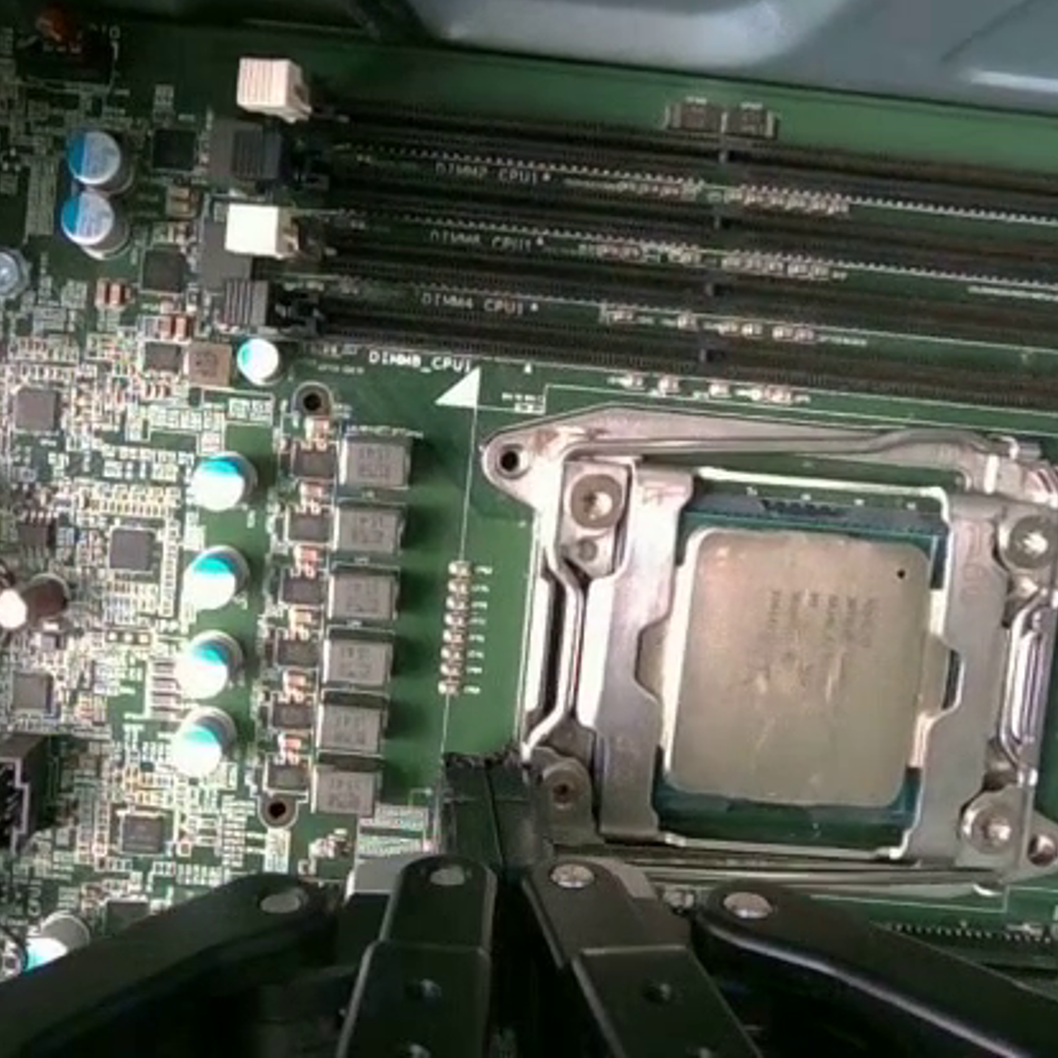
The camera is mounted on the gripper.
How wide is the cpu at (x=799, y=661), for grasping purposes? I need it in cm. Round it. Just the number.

4

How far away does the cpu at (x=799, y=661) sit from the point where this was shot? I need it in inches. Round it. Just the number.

6

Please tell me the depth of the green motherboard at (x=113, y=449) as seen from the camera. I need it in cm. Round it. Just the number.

16

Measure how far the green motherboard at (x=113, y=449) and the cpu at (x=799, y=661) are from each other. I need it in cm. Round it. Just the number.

11

